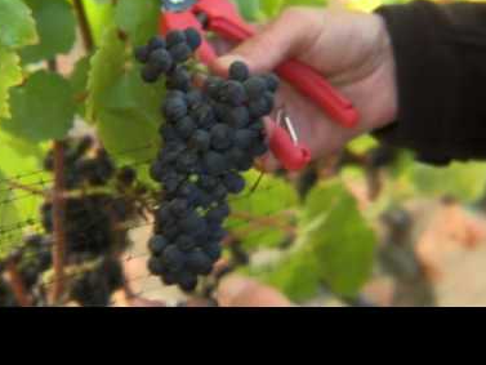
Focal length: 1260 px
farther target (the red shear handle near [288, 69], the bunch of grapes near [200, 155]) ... the red shear handle
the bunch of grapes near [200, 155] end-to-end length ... 0.14 metres
